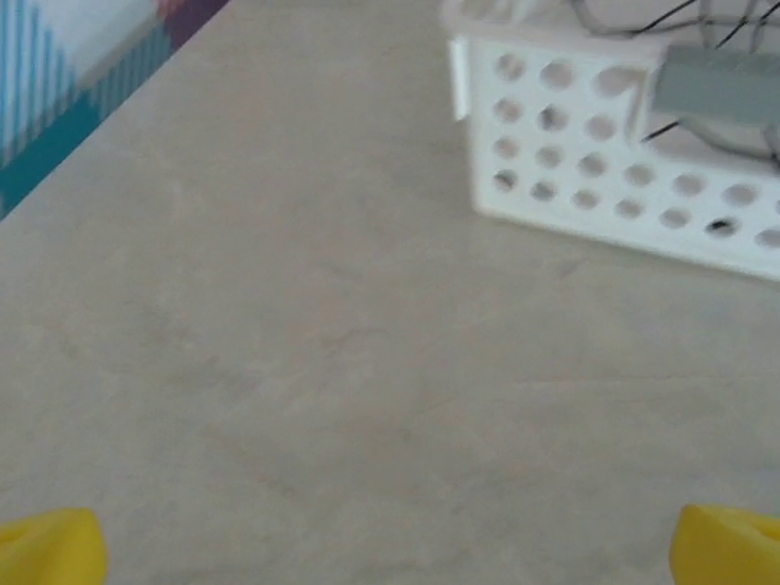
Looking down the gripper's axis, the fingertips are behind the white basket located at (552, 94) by 109 mm.
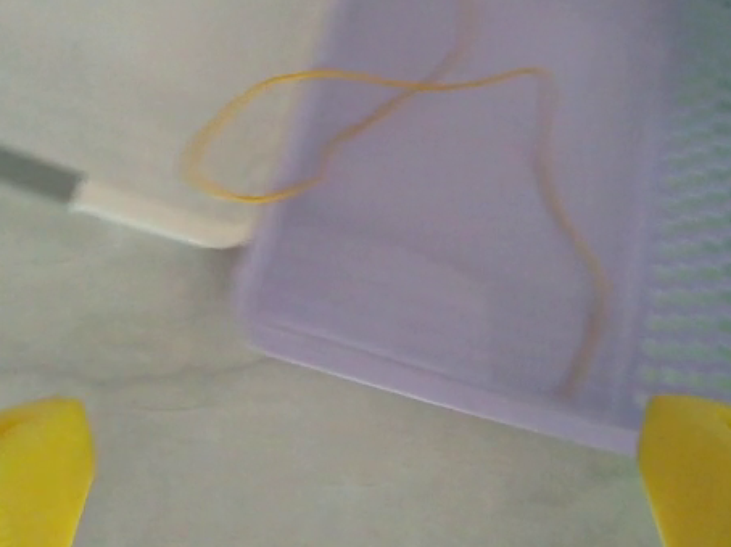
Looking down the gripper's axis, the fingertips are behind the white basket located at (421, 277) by 214 mm.
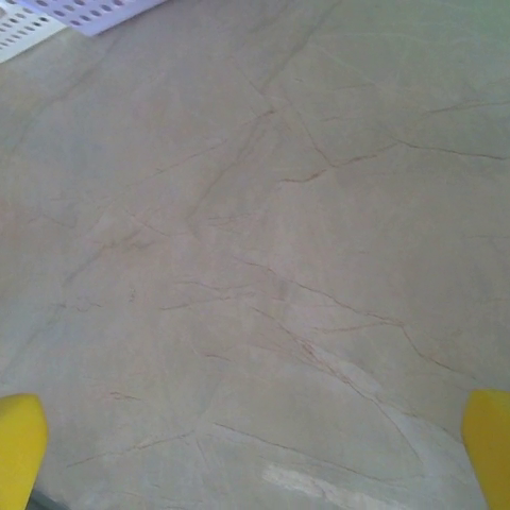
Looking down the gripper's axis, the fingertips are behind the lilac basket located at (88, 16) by 332 mm.
